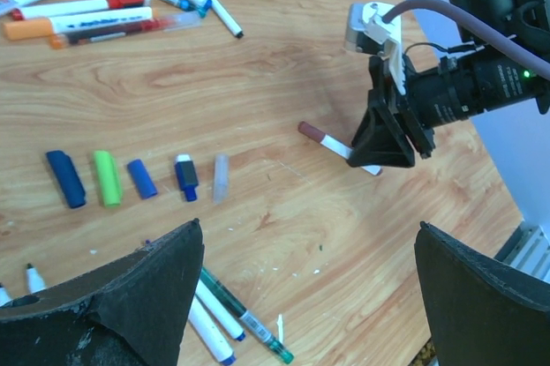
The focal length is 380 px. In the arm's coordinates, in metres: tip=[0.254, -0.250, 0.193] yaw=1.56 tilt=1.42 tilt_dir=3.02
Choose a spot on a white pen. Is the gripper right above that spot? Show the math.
White pen: at (200, 319)
Where the gripper would land: (168, 304)
Error right in the picture: about 0.023 m
Error up in the picture: about -0.010 m
Picture right, in the arm's axes = (cos(yaw), sin(yaw)) = (cos(1.56), sin(1.56)) = (0.011, 1.000)
Picture up, in the arm's axes = (-sin(yaw), cos(yaw)) = (-1.000, 0.011)
Move = error right * picture right + error up * picture up = 0.023 * (0.011, 1.000) + (-0.010) * (-1.000, 0.011) = (0.010, 0.023) m
Target = tip + move = (0.254, -0.250) + (0.010, 0.023) = (0.264, -0.227) m
Distance to move = sqrt(0.010^2 + 0.023^2) = 0.025 m
Lined up (within 0.02 m)? 0.025 >= 0.02, so no
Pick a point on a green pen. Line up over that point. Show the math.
Green pen: at (224, 296)
Where the gripper would land: (168, 304)
Error right in the picture: about 0.041 m
Error up in the picture: about 0.009 m
Picture right, in the arm's axes = (cos(yaw), sin(yaw)) = (cos(1.56), sin(1.56)) = (0.011, 1.000)
Picture up, in the arm's axes = (-sin(yaw), cos(yaw)) = (-1.000, 0.011)
Move = error right * picture right + error up * picture up = 0.041 * (0.011, 1.000) + 0.009 * (-1.000, 0.011) = (-0.009, 0.041) m
Target = tip + move = (0.254, -0.250) + (-0.009, 0.041) = (0.245, -0.209) m
Distance to move = sqrt((-0.009)^2 + 0.041^2) = 0.042 m
Lined up to begin with (within 0.02 m)? 0.042 >= 0.02, so no
